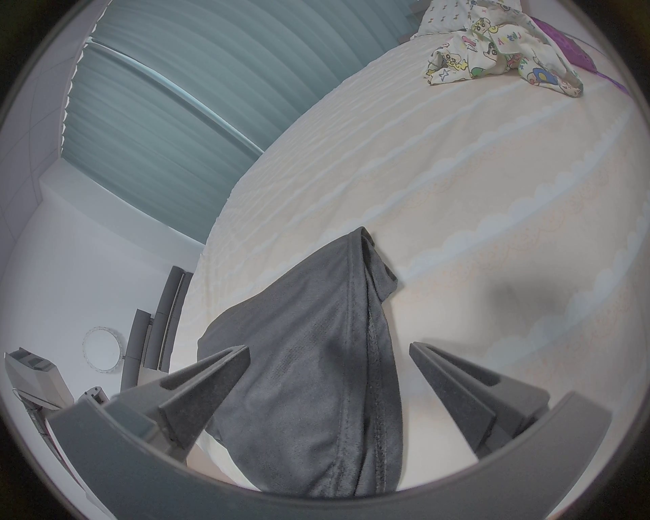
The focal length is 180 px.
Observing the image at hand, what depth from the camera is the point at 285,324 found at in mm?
156

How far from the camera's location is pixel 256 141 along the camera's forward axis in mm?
1253

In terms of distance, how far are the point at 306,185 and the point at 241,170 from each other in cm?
153.7

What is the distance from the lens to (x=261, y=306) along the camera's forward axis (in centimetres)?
18.8

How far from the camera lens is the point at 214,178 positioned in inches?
57.40

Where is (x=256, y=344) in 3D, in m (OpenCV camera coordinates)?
(-0.072, 0.089, 0.168)

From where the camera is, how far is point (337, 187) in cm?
23.8

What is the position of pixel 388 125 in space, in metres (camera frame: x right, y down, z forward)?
(0.102, -0.213, 0.226)

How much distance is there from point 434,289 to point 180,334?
2.685 feet

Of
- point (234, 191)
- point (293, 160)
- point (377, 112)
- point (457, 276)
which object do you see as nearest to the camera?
point (457, 276)

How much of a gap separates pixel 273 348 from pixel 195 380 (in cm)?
10.7

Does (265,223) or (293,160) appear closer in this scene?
(265,223)

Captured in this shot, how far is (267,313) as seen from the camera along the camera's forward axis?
0.178m

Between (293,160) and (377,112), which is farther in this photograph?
(293,160)

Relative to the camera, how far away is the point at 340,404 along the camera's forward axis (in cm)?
9.4

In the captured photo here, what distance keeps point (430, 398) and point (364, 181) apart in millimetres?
219

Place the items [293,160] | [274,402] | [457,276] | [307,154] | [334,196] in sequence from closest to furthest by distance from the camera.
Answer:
[457,276] < [274,402] < [334,196] < [307,154] < [293,160]

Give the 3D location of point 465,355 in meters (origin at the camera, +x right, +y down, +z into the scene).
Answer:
(0.082, 0.055, 0.077)

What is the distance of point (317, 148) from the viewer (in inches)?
14.67

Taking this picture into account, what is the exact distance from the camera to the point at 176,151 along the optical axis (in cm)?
113.9

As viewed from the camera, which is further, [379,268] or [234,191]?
[234,191]

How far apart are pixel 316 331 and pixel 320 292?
3.3cm

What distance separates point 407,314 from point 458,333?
0.036 meters
